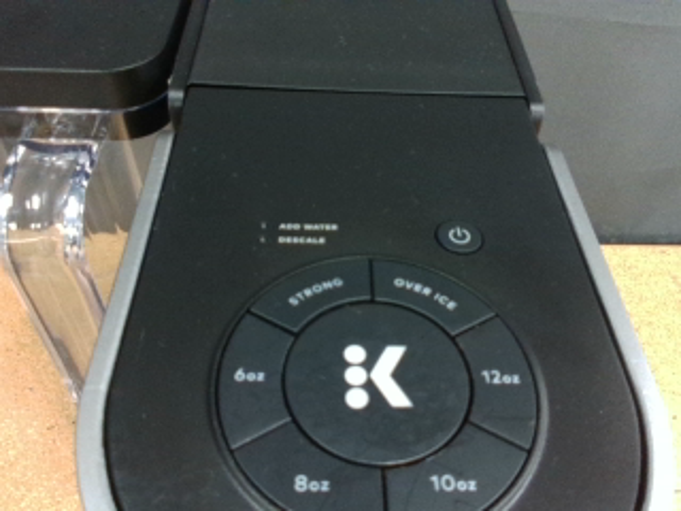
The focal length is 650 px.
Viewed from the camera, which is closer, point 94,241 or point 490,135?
point 490,135

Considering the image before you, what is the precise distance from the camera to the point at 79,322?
9.45 inches

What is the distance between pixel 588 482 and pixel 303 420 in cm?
5.6

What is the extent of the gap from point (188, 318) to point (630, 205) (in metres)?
0.540

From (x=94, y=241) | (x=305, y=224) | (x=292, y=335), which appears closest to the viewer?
(x=292, y=335)

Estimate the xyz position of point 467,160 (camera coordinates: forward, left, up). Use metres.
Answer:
(0.188, -0.033, 0.027)

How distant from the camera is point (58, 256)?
0.218 m

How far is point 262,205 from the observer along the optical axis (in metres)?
0.171

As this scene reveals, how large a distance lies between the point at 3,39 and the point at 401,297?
6.34 inches

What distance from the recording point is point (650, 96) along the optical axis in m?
0.524

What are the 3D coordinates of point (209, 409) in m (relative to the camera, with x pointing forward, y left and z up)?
(0.131, 0.028, -0.031)

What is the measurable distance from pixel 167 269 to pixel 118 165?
0.097 m

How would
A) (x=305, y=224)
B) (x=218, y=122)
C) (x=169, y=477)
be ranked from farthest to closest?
(x=218, y=122)
(x=305, y=224)
(x=169, y=477)

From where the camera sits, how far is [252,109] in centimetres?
19.8

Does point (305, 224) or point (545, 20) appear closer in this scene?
point (305, 224)

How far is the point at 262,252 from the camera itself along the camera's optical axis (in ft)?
0.525

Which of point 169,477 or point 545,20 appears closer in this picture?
point 169,477

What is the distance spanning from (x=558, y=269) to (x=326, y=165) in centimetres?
6.8

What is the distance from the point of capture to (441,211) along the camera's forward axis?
17.3 cm

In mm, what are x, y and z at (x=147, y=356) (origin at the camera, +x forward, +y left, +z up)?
(139, 43, -22)

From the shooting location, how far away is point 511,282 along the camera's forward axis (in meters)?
0.158

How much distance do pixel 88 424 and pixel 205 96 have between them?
0.360 feet

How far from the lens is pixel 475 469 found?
12.5 centimetres
